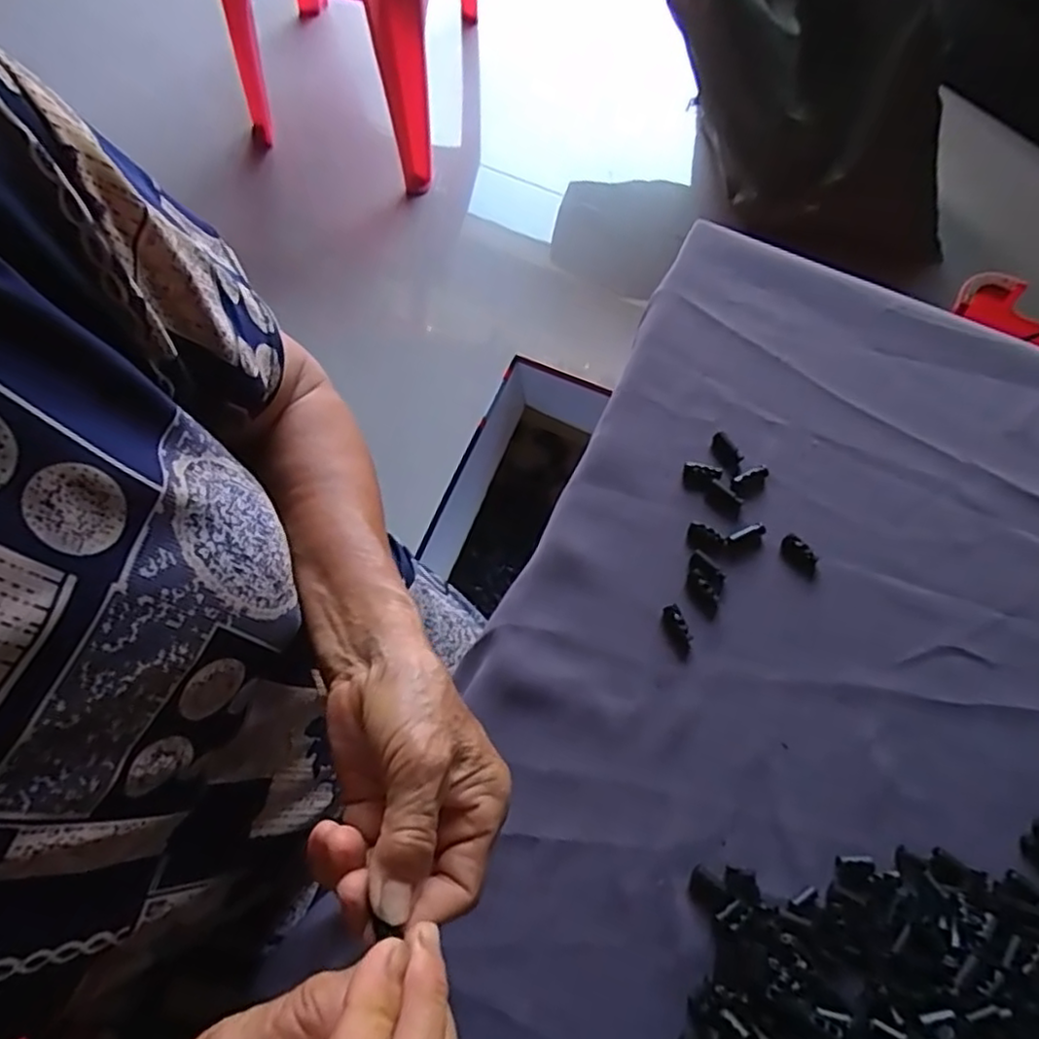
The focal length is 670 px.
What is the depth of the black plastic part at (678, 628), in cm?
41.2
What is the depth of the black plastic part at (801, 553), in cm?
42.8
